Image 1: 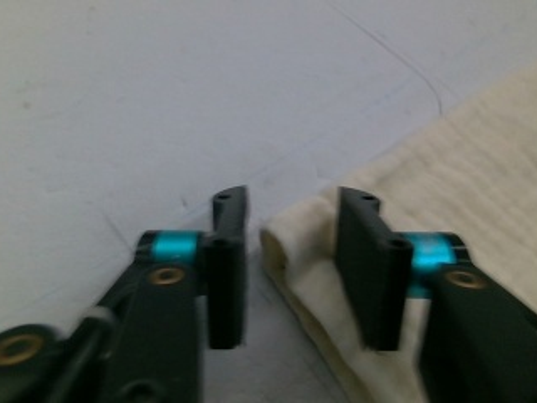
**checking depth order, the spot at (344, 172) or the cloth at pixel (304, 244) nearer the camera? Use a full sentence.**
Comparing the spot at (344, 172) with the cloth at pixel (304, 244), the nearer to the camera is the cloth at pixel (304, 244).

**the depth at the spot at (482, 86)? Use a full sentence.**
The picture puts the spot at (482, 86) at a depth of 0.169 m.

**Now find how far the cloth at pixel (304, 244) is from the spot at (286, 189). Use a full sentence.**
The 3D distance between the spot at (286, 189) and the cloth at pixel (304, 244) comes to 0.035 m.

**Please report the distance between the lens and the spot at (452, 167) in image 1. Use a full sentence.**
The spot at (452, 167) in image 1 sits 0.140 m from the camera.

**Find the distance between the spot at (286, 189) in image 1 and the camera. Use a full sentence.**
The spot at (286, 189) in image 1 appears at a camera distance of 0.126 m.

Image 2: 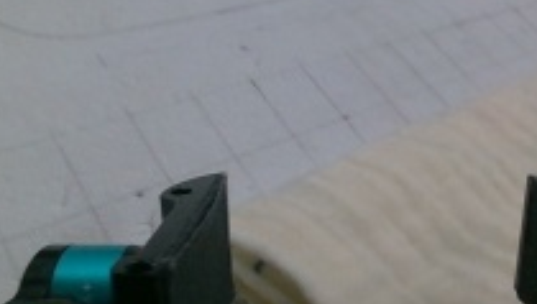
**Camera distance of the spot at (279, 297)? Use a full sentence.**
From the lens, the spot at (279, 297) is about 0.096 m away.

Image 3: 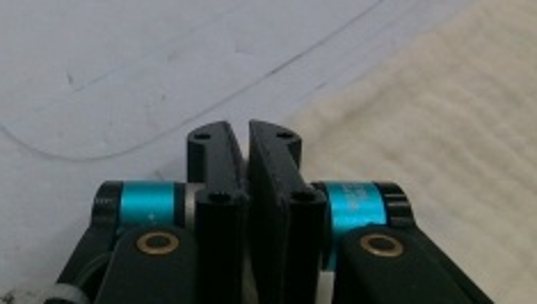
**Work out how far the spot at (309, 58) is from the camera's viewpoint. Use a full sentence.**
Relative to the camera, the spot at (309, 58) sits at a depth of 0.149 m.

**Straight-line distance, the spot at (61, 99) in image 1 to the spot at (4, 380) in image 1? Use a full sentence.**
The direct distance between the spot at (61, 99) in image 1 and the spot at (4, 380) in image 1 works out to 0.117 m.

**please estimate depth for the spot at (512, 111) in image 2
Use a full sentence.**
As far as I can tell, the spot at (512, 111) in image 2 is 0.189 m from the camera.

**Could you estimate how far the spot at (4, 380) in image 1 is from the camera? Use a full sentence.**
The spot at (4, 380) in image 1 has a depth from the camera of 0.046 m.

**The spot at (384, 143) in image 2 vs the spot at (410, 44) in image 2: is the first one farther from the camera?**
no

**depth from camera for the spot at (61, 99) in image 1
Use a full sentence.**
Along the camera's viewing axis, the spot at (61, 99) in image 1 is 0.135 m out.

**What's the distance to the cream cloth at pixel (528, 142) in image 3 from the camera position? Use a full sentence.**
The range from the camera to the cream cloth at pixel (528, 142) in image 3 is 0.148 m.

